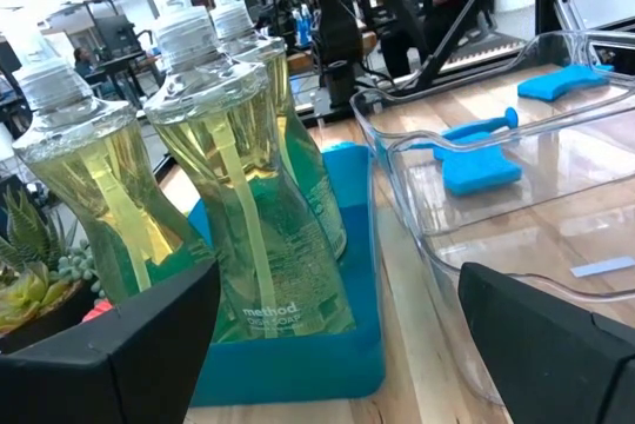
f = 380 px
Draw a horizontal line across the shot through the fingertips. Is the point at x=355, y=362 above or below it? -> below
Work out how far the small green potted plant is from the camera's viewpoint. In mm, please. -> 335
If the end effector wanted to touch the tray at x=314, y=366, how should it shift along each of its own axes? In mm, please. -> left: 10, down: 110, forward: 89
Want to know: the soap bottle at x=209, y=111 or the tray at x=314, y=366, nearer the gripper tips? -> soap bottle
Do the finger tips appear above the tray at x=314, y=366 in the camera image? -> yes
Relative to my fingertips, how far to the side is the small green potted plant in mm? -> left: 256
